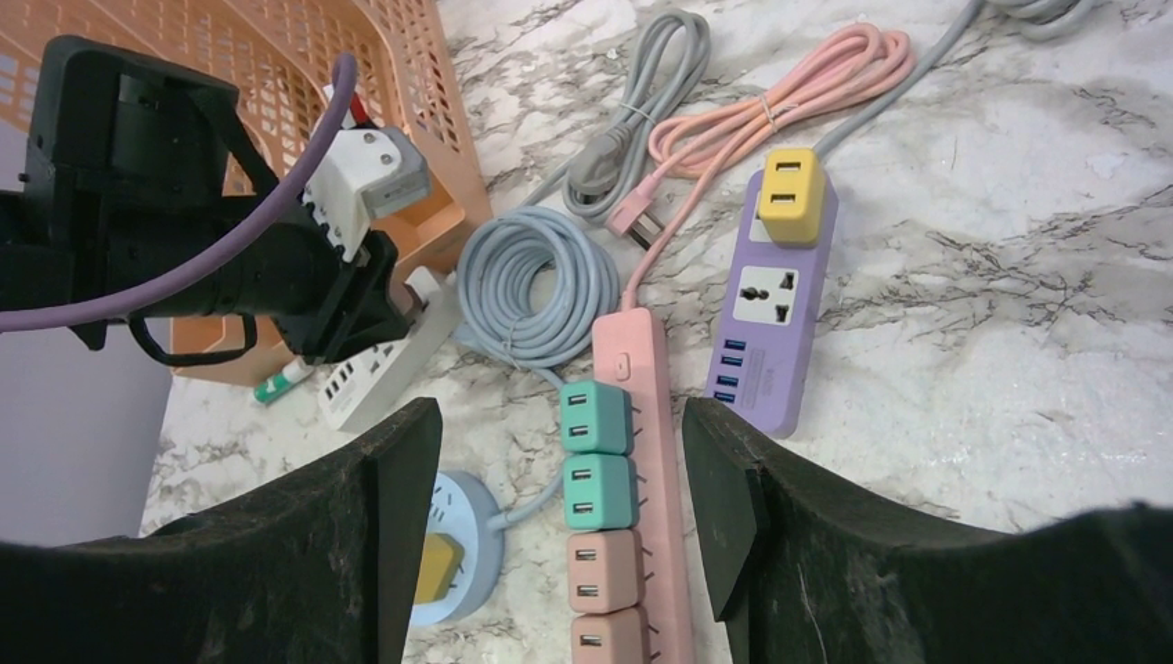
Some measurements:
**Question:** Would the white power strip at (x=368, y=381) have to move rightward in the picture to reach its centre?
**Answer:** yes

**Question:** Of the white power strip at (x=368, y=381) or the yellow plug at (x=787, y=201), which one would someone be wrong to call the one on the left in this photo?
**Answer:** the yellow plug

**Question:** Sweeping upward from the bottom border of the picture, would the yellow plug at (x=787, y=201) be reached after the white power strip at (x=368, y=381)?
**Answer:** yes

**Question:** Which has less clearance from the photo's top edge, the white power strip at (x=368, y=381) or the yellow plug at (x=787, y=201)?
**Answer:** the yellow plug

**Question:** Under the convention that brightness falls off with distance from the lens in a depth image, which object shows up more dimly, the white power strip at (x=368, y=381) or the yellow plug at (x=787, y=201)?
**Answer:** the white power strip

